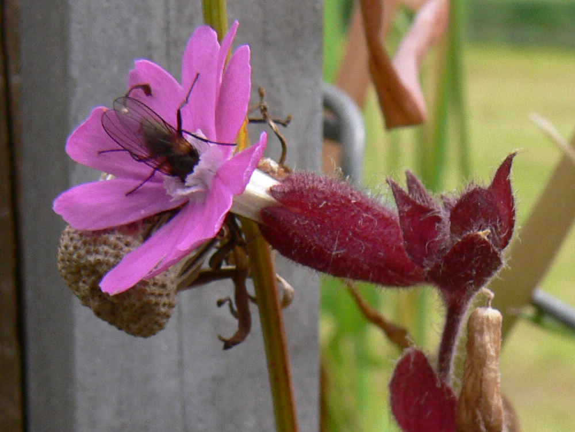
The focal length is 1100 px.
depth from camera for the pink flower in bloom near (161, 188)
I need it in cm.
8.0 cm.
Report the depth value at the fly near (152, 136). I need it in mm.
78 mm.
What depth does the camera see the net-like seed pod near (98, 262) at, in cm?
7.6 cm.
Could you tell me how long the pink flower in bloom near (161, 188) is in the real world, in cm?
2.0 cm.
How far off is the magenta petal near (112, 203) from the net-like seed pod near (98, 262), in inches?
0.2 in.
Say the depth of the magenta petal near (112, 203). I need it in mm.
78 mm.
